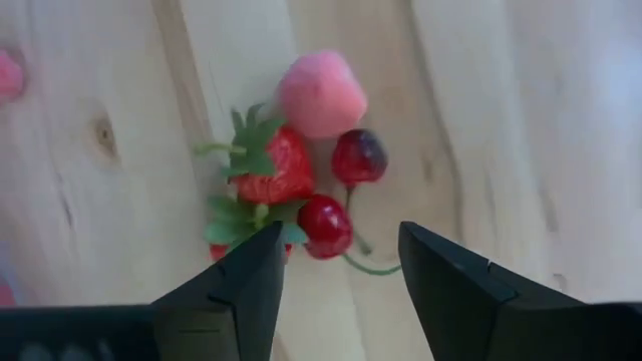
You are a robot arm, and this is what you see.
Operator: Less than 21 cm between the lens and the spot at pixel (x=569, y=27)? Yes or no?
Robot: yes
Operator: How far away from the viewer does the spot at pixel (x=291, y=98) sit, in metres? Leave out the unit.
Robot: 0.119
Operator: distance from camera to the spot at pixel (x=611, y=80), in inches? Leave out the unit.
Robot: 5.3
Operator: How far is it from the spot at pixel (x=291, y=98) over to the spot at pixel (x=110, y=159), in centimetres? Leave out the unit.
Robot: 9.0
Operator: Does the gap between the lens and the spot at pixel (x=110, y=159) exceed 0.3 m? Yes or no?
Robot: no
